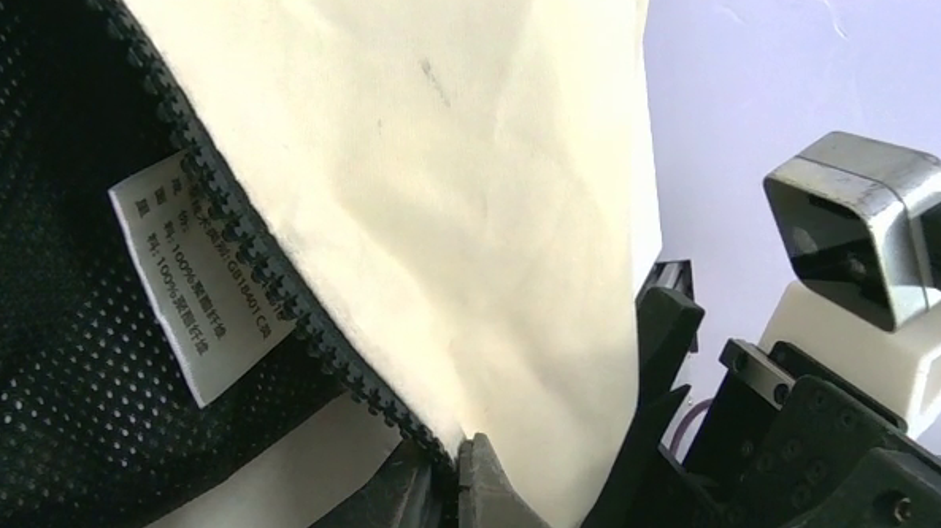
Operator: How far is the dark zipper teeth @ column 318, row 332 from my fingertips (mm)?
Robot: About 51 mm.
